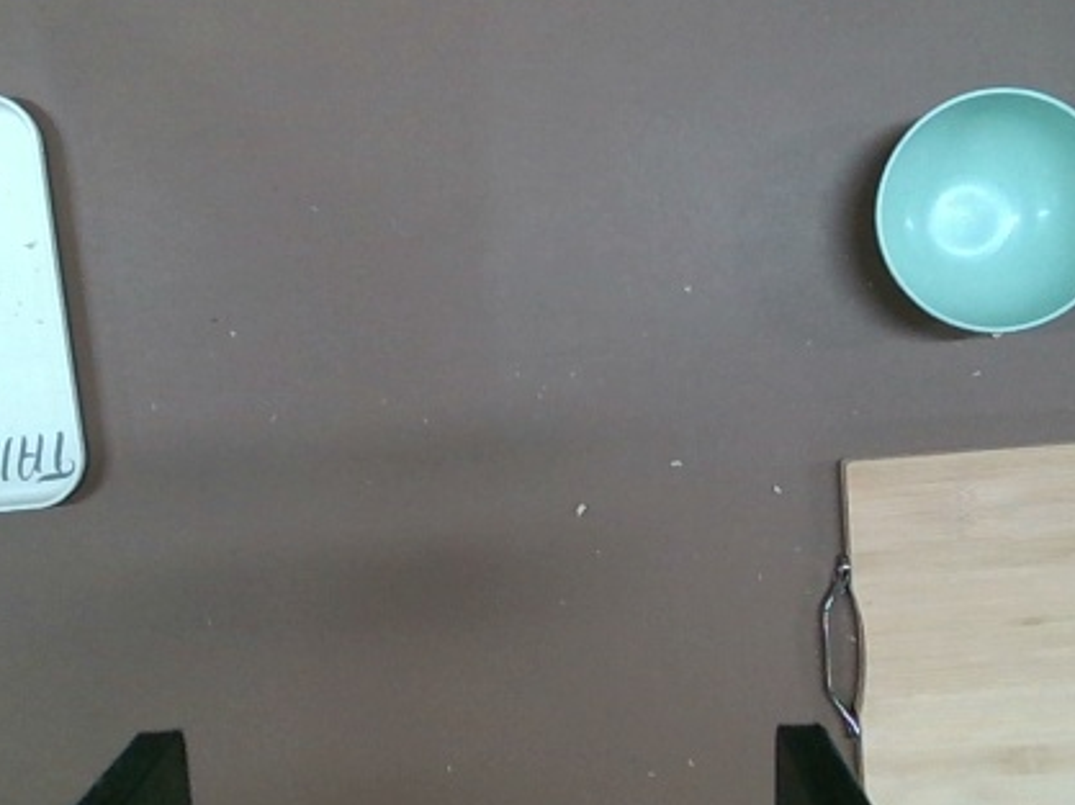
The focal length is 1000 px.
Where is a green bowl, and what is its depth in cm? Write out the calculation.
Position in the image: (999, 196)
Edges: (934, 112), (1066, 309)
Size in pixels = sqrt((1066 - 934)^2 + (309 - 112)^2) = 237 px
True size ≈ 13.2 cm
Distance from the camera = focal length * true size / size in pixels = 1000 * 13.2 / 237 = 55.7 cm
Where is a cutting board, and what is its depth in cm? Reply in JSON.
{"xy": [1068, 641], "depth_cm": 60.1}
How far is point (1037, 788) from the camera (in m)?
0.609
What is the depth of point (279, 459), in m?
0.640
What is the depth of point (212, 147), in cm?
62.8
